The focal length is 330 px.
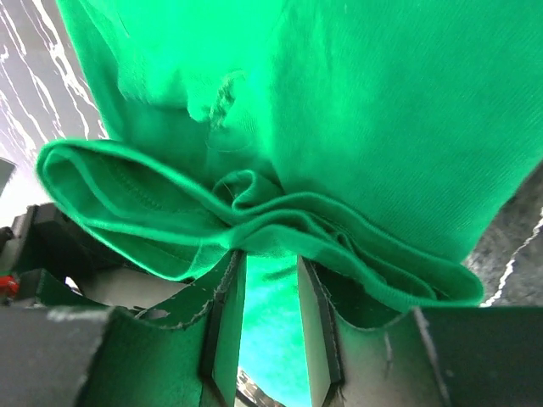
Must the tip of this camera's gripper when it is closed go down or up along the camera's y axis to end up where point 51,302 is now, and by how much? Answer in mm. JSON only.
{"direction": "down", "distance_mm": 26}

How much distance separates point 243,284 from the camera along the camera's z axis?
12.8cm

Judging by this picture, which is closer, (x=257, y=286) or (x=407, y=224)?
(x=407, y=224)

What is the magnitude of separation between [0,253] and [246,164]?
0.470 ft

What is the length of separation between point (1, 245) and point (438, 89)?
0.212 m

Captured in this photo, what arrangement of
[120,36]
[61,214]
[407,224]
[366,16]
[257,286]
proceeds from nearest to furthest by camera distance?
[366,16] < [407,224] < [120,36] < [257,286] < [61,214]

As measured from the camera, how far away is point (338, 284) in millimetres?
97

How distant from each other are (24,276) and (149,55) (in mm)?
119

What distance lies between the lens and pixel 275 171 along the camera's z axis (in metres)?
0.120

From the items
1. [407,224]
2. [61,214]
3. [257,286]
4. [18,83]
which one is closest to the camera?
[407,224]

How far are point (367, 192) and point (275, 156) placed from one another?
3.3 cm

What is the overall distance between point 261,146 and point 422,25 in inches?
2.49

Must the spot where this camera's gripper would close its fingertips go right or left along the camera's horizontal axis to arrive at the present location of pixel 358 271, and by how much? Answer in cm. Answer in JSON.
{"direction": "right", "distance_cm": 2.8}

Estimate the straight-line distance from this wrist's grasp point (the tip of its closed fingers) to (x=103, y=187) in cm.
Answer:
8.2

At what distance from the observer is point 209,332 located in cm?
7.0

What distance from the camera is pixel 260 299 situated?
0.168 metres

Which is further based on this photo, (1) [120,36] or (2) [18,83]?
(2) [18,83]

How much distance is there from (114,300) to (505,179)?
241mm

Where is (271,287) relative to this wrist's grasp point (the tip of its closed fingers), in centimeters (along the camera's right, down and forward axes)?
(0.0, 1.9, 0.8)

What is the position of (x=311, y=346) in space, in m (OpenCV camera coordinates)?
(0.011, 0.041, 0.097)

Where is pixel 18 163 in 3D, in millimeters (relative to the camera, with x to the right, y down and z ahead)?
(-337, -58, 431)

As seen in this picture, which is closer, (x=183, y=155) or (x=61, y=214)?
(x=183, y=155)

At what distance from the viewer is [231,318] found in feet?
0.314

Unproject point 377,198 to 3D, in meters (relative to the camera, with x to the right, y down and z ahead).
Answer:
(0.030, -0.002, 0.096)

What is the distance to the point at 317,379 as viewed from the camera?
0.280 ft

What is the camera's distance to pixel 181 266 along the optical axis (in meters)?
0.166

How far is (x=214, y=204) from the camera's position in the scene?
0.139 meters
